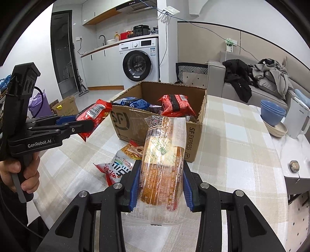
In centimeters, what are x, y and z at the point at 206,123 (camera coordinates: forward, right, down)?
(36.3, 14.9, -3.5)

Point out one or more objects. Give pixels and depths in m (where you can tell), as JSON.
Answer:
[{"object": "noodle snack bag", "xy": [120, 165], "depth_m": 0.211}, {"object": "white kettle", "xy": [298, 118]}]

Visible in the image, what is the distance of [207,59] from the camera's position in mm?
1626

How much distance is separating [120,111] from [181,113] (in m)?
0.127

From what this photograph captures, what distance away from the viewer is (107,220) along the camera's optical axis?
0.046 metres

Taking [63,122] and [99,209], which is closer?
[99,209]

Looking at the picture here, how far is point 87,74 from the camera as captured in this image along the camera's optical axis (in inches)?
86.06

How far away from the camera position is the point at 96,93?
218.7cm

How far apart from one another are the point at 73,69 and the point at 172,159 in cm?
329.3

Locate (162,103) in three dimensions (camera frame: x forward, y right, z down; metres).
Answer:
(0.242, 0.005, -0.064)

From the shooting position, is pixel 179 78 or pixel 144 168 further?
pixel 179 78

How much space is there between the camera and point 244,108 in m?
0.450

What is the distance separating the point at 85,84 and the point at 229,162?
3267 millimetres

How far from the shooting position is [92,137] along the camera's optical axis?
0.328m

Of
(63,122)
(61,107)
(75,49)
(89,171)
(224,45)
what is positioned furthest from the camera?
(75,49)

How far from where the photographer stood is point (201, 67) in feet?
5.639

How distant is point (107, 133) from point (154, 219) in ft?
0.996

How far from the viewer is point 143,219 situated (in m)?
0.088
